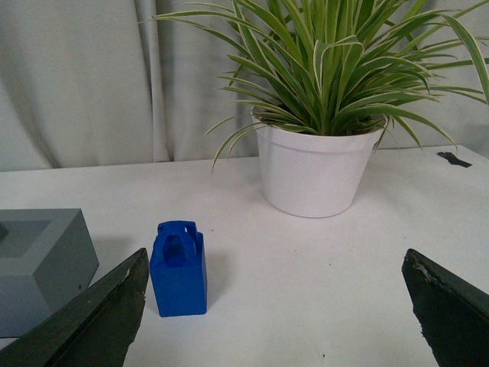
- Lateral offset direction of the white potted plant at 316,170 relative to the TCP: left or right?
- right
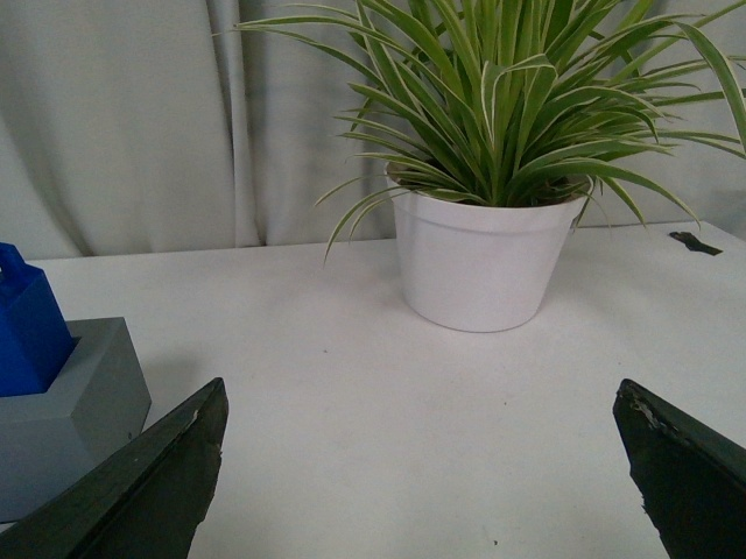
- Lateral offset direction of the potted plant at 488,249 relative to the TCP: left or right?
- right
